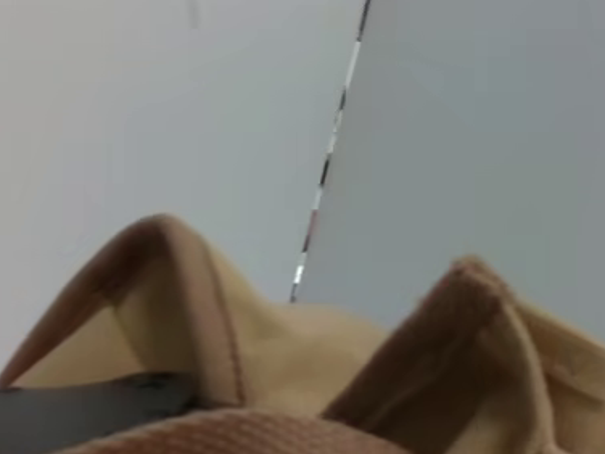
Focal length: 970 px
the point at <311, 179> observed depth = 0.870 meters
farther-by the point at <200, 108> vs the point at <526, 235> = 0.131 meters
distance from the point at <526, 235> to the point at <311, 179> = 0.249 meters
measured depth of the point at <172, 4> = 0.788 meters
